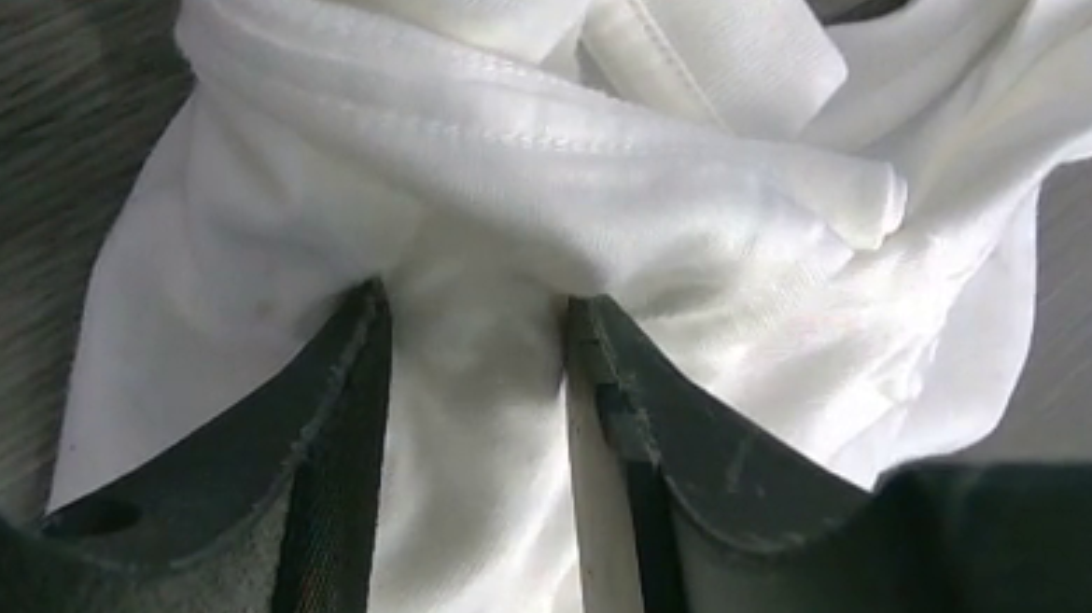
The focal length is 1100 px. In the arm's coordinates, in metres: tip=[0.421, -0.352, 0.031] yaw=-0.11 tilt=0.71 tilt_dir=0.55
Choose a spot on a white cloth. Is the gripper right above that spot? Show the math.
White cloth: pixel (508, 82)
Spot straight below the gripper: (482, 300)
Offset right in the image ≈ -0.004 m
Offset up in the image ≈ 0.037 m
Image right, in the arm's axes = (cos(yaw), sin(yaw)) = (cos(-0.11), sin(-0.11)) = (0.994, -0.110)
Image up, in the arm's axes = (-sin(yaw), cos(yaw)) = (0.110, 0.994)
Move = offset right · image right + offset up · image up = -0.004 · (0.994, -0.110) + 0.037 · (0.110, 0.994) = (0.000, 0.037) m
New position = tip + move = (0.421, -0.352) + (0.000, 0.037) = (0.421, -0.315) m
Distance to move = √(0.000² + 0.037²) = 0.037 m
Lined up (within 0.02 m)? 0.037 ≥ 0.02, so no
